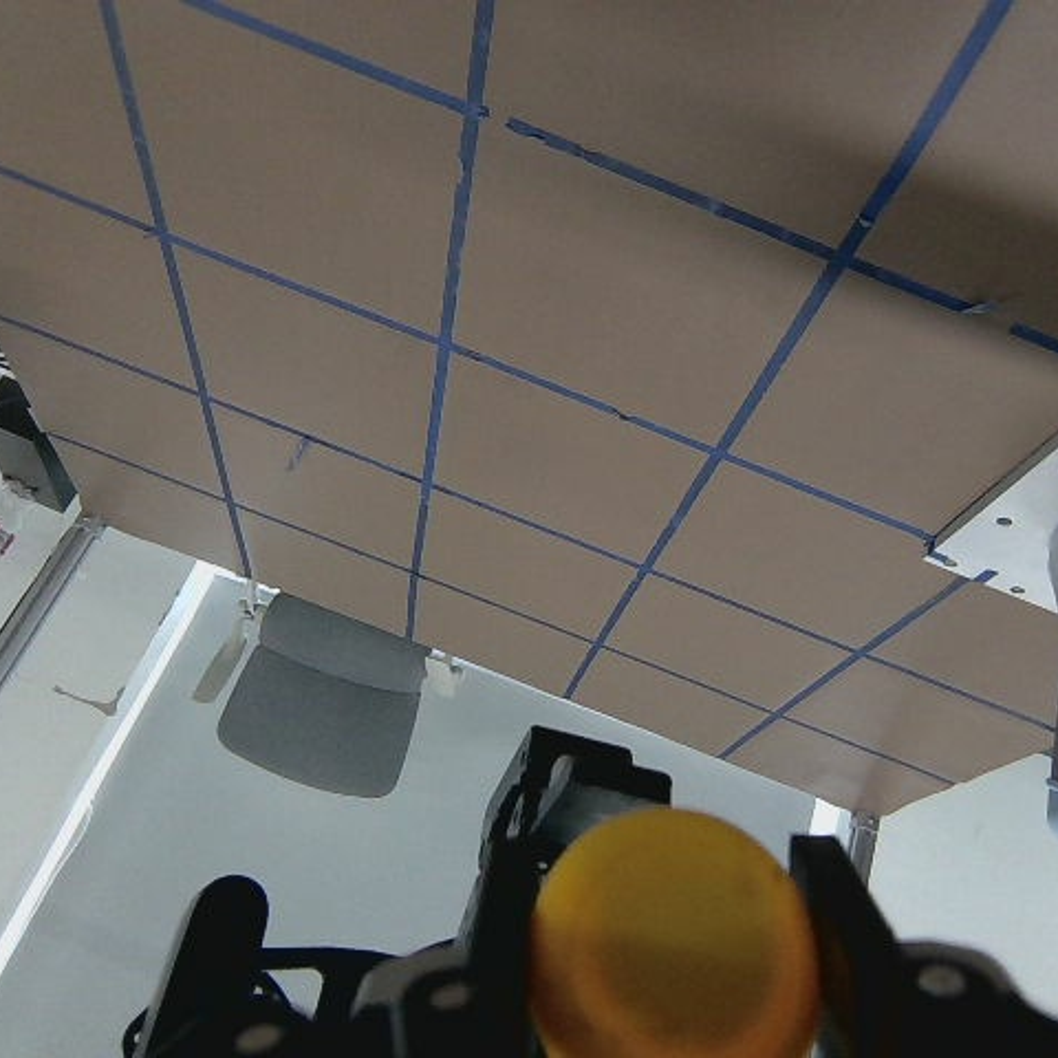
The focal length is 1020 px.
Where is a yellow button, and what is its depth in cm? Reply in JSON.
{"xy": [668, 926], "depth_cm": 12.5}
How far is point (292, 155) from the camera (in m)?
0.690
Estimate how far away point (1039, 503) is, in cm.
75.0
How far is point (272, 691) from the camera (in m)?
2.148
